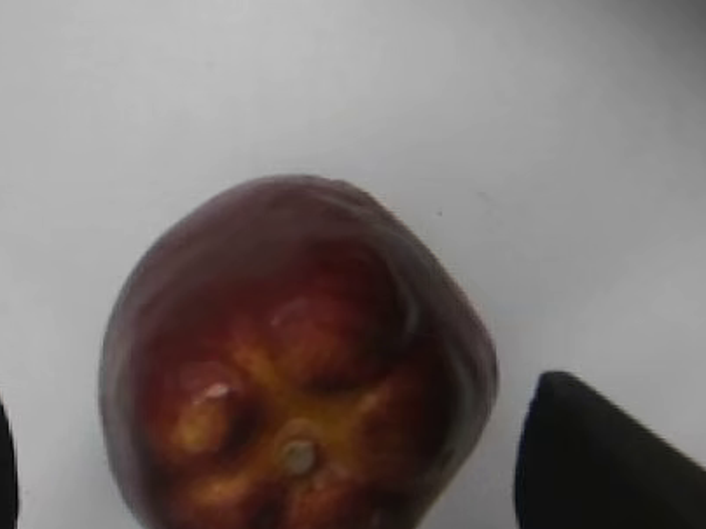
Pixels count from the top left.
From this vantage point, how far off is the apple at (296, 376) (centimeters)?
11 cm
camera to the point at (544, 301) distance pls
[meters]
0.19 m
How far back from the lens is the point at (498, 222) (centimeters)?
19 cm
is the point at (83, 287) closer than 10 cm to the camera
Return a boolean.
false
